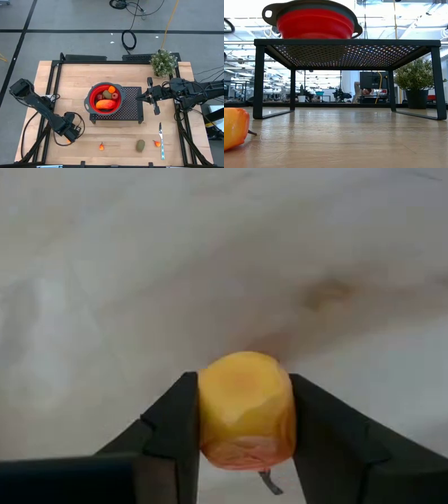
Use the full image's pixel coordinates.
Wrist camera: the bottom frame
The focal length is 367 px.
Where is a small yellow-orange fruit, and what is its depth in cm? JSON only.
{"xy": [244, 412], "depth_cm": 8.6}
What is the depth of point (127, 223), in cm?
11.8
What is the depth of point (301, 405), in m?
0.088
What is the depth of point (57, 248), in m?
0.123
